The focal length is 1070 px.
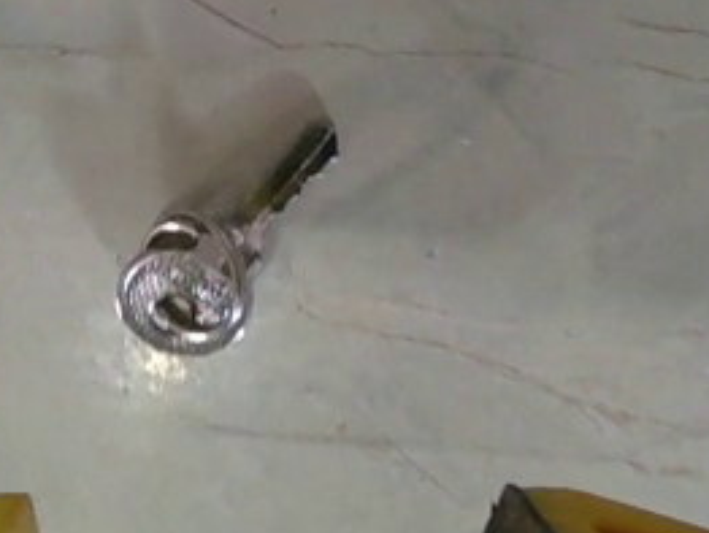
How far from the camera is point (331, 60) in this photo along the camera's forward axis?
0.114 meters

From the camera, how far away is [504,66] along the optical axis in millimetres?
112

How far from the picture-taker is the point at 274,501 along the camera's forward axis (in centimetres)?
13.8

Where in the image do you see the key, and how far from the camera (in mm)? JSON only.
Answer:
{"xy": [209, 255], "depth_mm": 121}

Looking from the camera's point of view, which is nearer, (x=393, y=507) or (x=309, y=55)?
(x=309, y=55)

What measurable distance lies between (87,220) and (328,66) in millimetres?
35

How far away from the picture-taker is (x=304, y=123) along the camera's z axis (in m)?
0.117

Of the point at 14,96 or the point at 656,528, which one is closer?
the point at 656,528

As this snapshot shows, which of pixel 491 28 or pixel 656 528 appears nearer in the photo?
pixel 656 528

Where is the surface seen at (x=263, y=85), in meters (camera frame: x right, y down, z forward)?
(-0.010, -0.020, 0.116)

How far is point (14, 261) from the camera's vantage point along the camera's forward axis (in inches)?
5.09

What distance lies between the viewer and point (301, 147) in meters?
0.118

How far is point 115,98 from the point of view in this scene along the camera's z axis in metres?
0.119

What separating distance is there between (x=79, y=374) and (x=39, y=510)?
0.074 feet

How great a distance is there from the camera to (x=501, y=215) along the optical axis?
11.9 cm

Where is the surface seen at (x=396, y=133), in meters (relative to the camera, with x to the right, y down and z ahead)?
(0.004, -0.015, 0.117)

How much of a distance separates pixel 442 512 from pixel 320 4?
0.064 m
